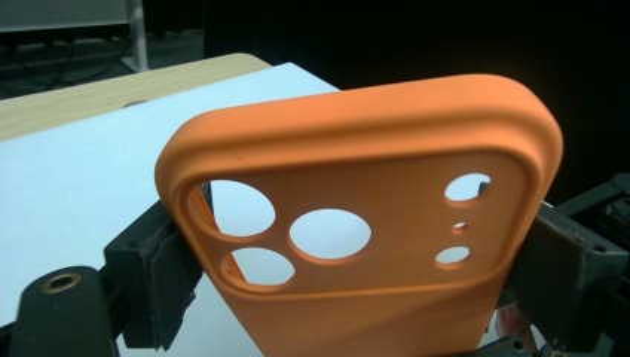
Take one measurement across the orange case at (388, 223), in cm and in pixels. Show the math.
Actual span ~ 7.3 cm
Endpoints: (193, 248), (538, 204)
Apparent span = sqrt((538 - 193)**2 + (248 - 204)**2) = 348 px
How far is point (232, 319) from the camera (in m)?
0.21
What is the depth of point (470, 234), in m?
0.07
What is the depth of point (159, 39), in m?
2.07
